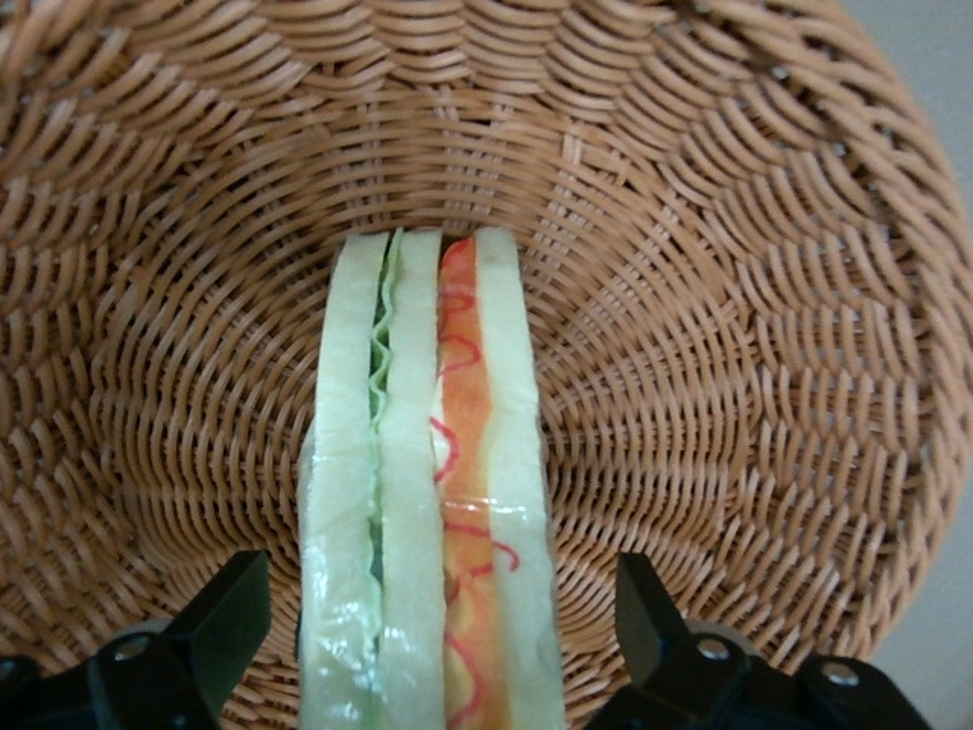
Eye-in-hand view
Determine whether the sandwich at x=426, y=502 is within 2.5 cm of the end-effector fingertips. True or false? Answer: false
